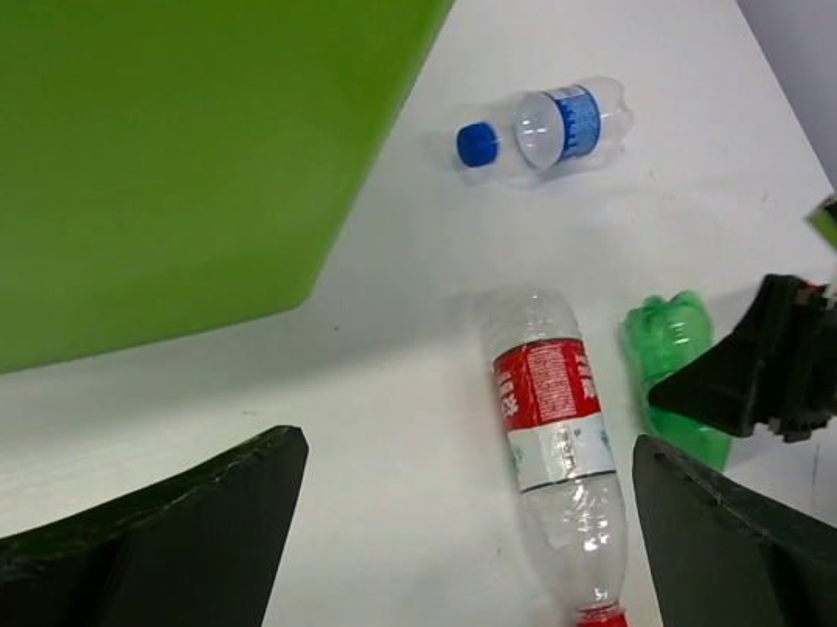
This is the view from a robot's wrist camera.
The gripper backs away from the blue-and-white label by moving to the left.
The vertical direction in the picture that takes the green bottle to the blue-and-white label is up.
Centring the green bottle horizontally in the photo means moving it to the left.
